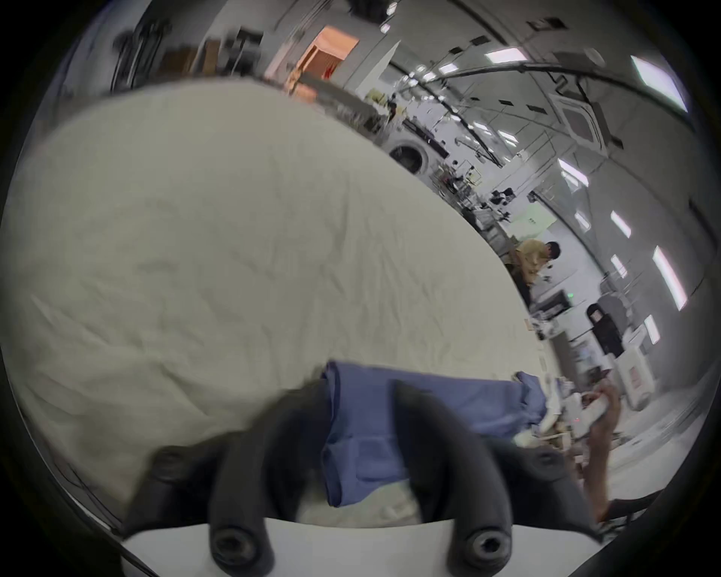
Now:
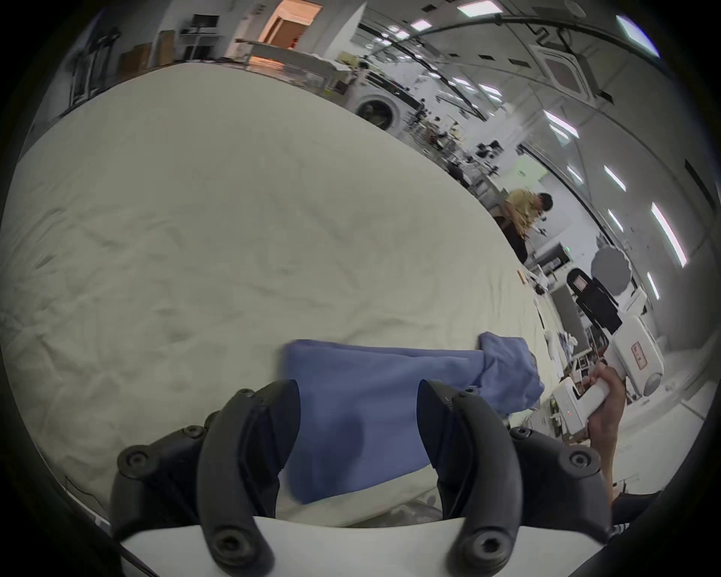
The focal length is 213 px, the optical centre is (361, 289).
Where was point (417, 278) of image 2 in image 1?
[467, 327]
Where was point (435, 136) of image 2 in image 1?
[451, 178]
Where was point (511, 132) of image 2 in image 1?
[525, 179]
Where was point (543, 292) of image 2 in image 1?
[544, 338]
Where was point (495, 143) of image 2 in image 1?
[508, 191]
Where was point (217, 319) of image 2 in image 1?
[378, 353]
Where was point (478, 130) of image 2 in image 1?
[493, 176]
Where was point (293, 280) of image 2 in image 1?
[411, 326]
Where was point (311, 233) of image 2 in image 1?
[412, 290]
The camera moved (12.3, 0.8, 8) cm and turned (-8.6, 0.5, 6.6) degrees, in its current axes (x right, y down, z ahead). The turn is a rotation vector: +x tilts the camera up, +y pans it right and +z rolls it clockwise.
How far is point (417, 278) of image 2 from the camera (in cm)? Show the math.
Same point in image 1: (467, 327)
Lens distortion: too large to triangulate
Depth: about 29.4 cm
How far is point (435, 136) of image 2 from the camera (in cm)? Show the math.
Same point in image 1: (451, 178)
Lens distortion: too large to triangulate
Depth: about 629.0 cm
